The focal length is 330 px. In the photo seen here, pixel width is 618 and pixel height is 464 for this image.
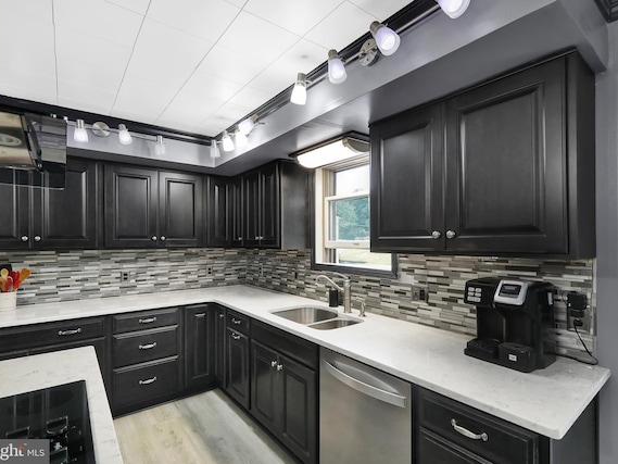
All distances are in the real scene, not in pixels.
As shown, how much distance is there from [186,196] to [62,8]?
2112 millimetres

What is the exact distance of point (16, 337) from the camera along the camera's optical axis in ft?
7.94

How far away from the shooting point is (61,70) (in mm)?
2021

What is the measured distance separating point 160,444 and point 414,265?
2.17 metres

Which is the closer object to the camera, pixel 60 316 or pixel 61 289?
pixel 60 316

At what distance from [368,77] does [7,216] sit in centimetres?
290

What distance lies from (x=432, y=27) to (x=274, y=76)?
1.04 metres

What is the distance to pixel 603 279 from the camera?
4.43 feet

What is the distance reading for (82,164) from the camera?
9.79 feet

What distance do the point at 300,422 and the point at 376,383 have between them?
795 millimetres

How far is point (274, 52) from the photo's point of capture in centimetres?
181

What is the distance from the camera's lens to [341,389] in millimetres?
1753

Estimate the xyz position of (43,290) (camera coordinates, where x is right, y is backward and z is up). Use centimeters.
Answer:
(-233, -304, -52)

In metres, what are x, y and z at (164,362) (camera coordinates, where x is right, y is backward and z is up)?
(-1.26, -2.99, -1.15)

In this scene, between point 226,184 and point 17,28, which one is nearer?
point 17,28

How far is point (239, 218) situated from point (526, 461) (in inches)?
119

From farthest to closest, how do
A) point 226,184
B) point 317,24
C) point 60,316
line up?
point 226,184 → point 60,316 → point 317,24

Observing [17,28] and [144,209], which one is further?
[144,209]

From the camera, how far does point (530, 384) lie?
1.25 metres

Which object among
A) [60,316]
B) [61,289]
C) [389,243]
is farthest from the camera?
[61,289]

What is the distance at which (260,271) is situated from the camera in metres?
3.91

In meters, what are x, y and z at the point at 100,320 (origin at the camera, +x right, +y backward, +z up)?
(-1.66, -2.73, -0.70)

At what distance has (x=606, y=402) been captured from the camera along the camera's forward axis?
133 centimetres
